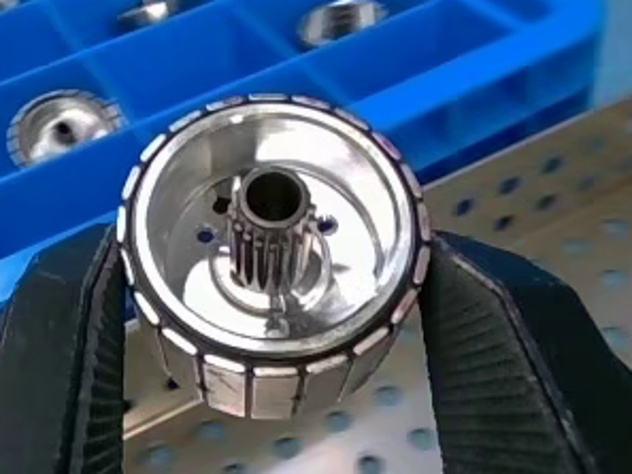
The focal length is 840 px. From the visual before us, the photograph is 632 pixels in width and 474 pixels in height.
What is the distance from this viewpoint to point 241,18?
0.281 meters

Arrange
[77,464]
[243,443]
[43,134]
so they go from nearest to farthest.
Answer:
1. [77,464]
2. [243,443]
3. [43,134]

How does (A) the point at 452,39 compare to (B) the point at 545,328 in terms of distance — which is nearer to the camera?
(B) the point at 545,328

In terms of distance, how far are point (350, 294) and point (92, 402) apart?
3.5cm

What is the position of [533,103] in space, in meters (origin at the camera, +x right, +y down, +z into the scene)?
(0.057, -0.036, 0.234)

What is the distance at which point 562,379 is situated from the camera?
0.073m

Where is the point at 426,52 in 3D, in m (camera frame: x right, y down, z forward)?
(0.033, -0.057, 0.264)

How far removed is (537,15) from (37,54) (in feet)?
0.560

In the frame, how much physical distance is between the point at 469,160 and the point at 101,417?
0.175 metres

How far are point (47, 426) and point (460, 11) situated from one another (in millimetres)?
222

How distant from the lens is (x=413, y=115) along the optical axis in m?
0.208

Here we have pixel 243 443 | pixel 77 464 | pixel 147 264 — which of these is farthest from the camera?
pixel 243 443

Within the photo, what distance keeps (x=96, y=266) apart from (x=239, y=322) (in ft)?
0.054

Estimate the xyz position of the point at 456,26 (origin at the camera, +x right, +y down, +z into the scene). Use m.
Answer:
(0.042, -0.064, 0.260)

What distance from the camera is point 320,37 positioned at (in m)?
0.279

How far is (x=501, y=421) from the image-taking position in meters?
0.079

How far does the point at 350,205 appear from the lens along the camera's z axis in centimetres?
10.0

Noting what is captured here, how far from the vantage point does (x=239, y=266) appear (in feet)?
0.304

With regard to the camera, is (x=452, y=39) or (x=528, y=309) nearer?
(x=528, y=309)

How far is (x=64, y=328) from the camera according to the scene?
0.238 ft

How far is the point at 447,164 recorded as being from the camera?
0.227m

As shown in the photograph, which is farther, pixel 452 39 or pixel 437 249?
pixel 452 39
